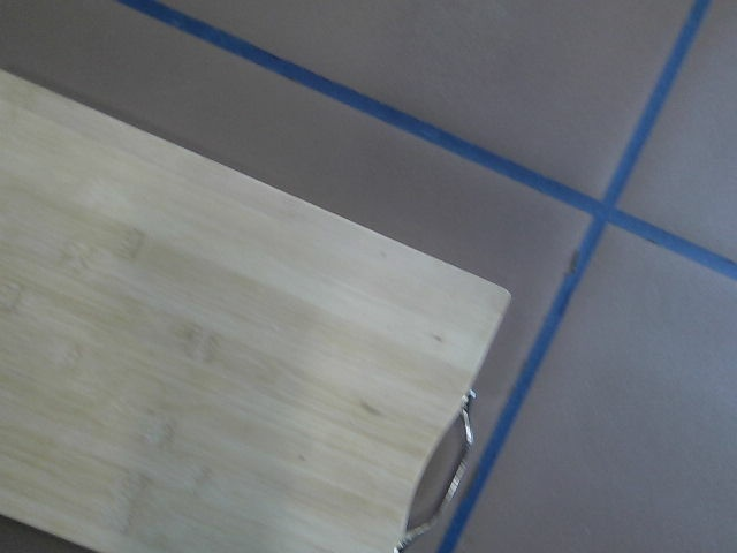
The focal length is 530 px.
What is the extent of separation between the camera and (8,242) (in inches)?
12.20

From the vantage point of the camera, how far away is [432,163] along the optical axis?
332mm

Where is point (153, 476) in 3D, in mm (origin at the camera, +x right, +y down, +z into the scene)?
(-128, 120, 316)

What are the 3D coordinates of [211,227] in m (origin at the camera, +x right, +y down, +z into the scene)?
(-0.094, -0.028, 0.315)

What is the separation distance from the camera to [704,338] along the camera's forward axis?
344 millimetres

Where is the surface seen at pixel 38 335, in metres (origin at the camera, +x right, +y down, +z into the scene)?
(-0.194, 0.036, 0.312)

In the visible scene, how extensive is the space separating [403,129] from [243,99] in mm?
100

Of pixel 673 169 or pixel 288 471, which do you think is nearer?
pixel 288 471

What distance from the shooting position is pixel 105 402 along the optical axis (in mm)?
313

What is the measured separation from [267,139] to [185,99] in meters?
0.055

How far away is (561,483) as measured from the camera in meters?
0.342

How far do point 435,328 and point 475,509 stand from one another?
0.121 m

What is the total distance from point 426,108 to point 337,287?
0.407 feet

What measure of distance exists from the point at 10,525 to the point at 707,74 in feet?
1.693

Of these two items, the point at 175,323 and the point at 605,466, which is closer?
the point at 175,323

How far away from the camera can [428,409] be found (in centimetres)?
32.3

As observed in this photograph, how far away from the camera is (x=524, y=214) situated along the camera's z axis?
33.6 centimetres

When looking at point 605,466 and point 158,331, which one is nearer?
point 158,331

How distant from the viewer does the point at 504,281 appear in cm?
33.6

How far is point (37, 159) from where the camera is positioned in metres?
0.310

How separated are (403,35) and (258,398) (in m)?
0.239
